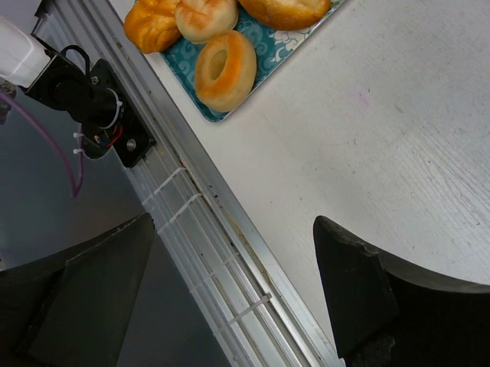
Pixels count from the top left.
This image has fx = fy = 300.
As seen in the photo, from the teal tray at <274, 46> the gripper is off to the left.
Carrying the croissant at <150, 26> to the teal tray at <274, 46> means a horizontal move to the right in the frame.
The horizontal direction the round pastry at <227, 60> must move in the image to reach the croissant at <150, 26> is left.
